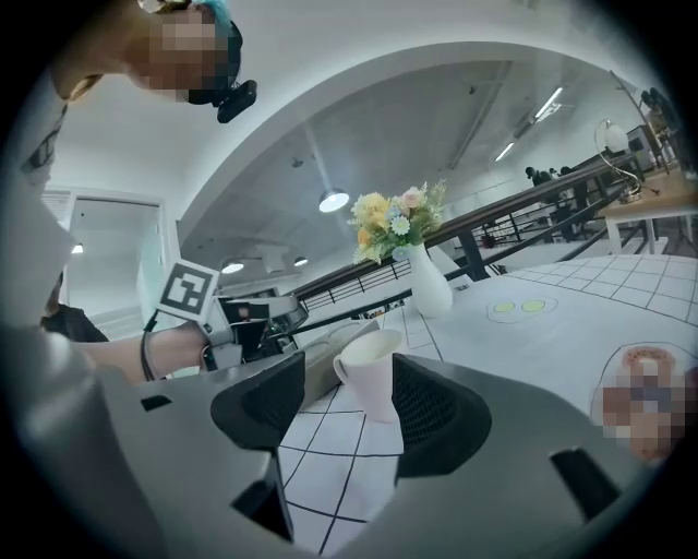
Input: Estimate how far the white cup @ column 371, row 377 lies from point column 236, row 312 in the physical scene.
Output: About 18.5 centimeters.
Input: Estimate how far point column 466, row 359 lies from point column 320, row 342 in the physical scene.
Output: About 28.6 centimeters.
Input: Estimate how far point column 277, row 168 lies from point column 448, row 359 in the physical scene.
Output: About 342.3 centimeters.
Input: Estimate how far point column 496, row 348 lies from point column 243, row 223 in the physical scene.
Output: About 445.4 centimeters.
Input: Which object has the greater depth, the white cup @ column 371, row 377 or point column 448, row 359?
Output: Point column 448, row 359.
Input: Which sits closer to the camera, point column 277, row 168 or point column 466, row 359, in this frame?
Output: Point column 466, row 359.
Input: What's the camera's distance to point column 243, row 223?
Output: About 343.2 centimeters.
